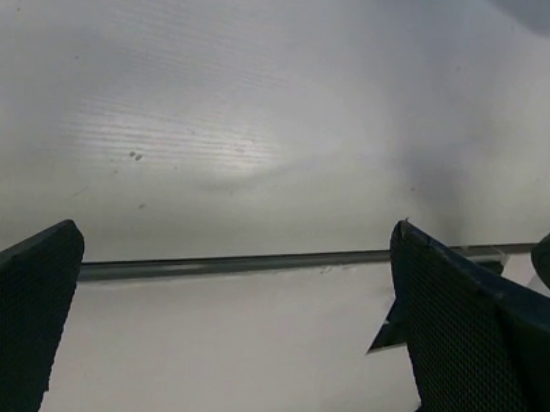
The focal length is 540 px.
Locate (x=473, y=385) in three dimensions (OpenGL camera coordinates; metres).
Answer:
(0.034, -0.031, -0.095)

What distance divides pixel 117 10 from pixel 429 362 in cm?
25.8

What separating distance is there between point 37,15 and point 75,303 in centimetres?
19.9

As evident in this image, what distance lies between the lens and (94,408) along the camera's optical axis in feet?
1.45

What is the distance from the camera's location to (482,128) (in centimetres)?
55.3

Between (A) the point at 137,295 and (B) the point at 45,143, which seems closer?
(B) the point at 45,143

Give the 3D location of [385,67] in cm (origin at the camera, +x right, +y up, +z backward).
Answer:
(9.0, 11.3, -43.2)

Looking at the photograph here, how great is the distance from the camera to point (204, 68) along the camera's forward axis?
0.34 metres

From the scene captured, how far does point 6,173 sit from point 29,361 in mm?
226

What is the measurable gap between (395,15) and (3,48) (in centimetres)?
28.4

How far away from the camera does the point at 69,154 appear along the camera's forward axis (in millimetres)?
322

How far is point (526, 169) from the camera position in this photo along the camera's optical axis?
2.116 ft

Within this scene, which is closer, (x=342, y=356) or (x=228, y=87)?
(x=228, y=87)

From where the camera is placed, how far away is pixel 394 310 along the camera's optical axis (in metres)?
0.63

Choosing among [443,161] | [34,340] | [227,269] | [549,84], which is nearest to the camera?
[34,340]

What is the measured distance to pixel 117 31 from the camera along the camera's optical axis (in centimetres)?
29.9

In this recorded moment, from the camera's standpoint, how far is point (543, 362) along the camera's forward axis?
7.1cm

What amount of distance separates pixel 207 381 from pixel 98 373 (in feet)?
0.38

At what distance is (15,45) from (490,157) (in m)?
0.49

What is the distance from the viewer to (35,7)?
269 mm

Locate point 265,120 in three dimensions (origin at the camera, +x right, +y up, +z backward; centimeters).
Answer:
(-0.7, 6.4, -39.2)

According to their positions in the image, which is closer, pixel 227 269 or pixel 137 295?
pixel 137 295

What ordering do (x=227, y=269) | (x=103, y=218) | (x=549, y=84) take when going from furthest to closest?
(x=549, y=84), (x=227, y=269), (x=103, y=218)
